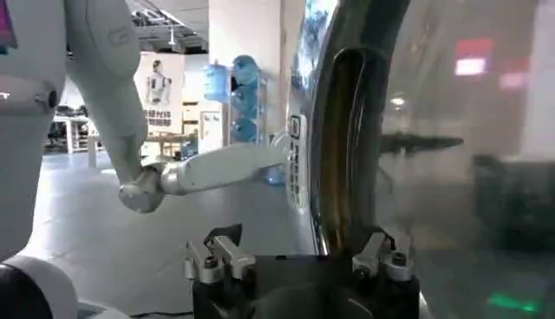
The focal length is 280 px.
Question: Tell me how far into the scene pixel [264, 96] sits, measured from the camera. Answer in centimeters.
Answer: About 323.4 centimeters.

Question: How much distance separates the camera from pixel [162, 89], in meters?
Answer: About 3.008 meters.

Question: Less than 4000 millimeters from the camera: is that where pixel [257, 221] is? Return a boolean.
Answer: True

